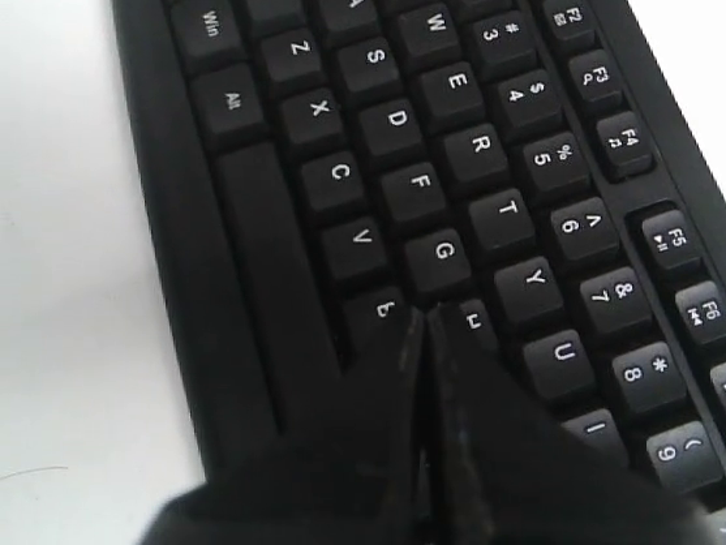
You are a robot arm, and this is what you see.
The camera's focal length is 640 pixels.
Query: The keyboard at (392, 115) closer than 100 millimetres to the fingertips? (yes/no)
Result: yes
